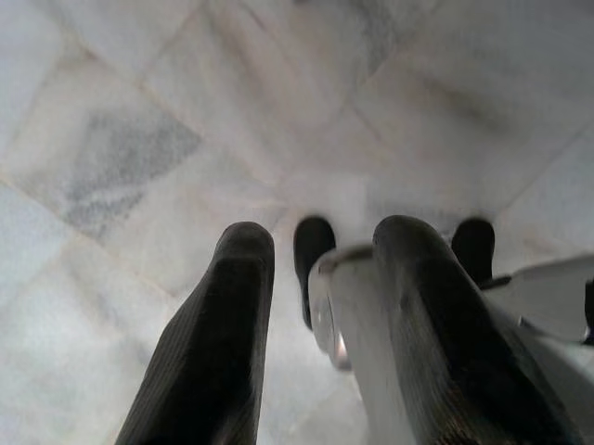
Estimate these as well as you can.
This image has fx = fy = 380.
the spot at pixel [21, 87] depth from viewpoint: 0.60 meters
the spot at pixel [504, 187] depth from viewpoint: 0.63 meters
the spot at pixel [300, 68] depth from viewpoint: 0.61 meters
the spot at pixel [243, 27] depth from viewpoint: 0.60 meters
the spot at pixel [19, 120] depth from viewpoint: 0.60 meters
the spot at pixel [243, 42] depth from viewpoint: 0.60 meters
